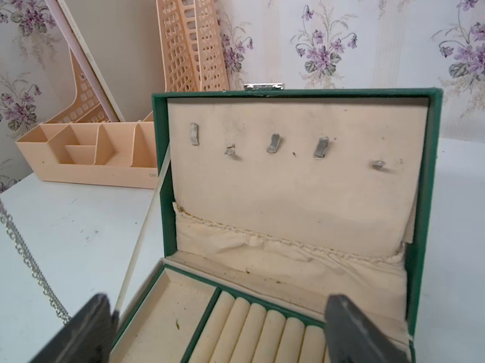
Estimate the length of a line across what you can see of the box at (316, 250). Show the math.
Physical size ~ 23.1 cm
Edges: (163, 234), (422, 262)
Size in the image = sqrt((422 - 163)**2 + (262 - 234)**2) = 261 px
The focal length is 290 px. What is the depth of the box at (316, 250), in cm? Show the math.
Distance from the camera = focal length * physical size / size in the image = 290 * 23.1 / 261 = 25.7 cm
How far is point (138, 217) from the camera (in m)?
0.455
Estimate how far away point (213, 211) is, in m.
0.297
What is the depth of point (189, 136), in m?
0.293
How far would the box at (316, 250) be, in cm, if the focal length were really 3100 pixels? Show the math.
Distance from the camera = focal length * physical size / size in the image = 3100 * 23.1 / 261 = 274.4 cm
